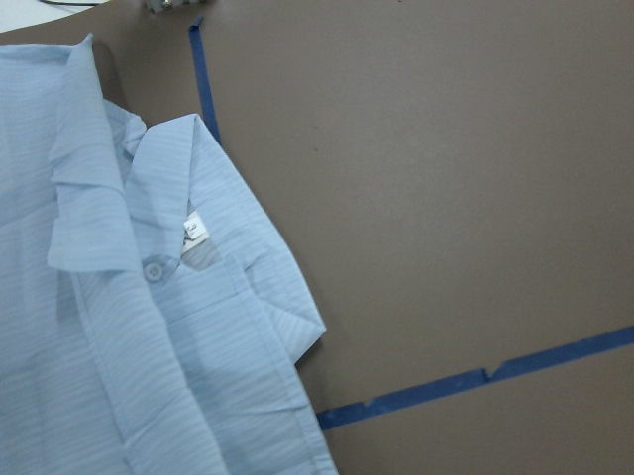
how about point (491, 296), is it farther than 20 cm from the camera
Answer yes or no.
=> yes
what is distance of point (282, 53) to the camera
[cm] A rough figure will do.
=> Close to 39 cm.
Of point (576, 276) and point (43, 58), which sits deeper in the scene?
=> It would be point (43, 58).
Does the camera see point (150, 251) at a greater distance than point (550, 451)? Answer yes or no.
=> yes
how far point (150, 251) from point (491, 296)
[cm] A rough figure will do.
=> About 23 cm, straight-line.
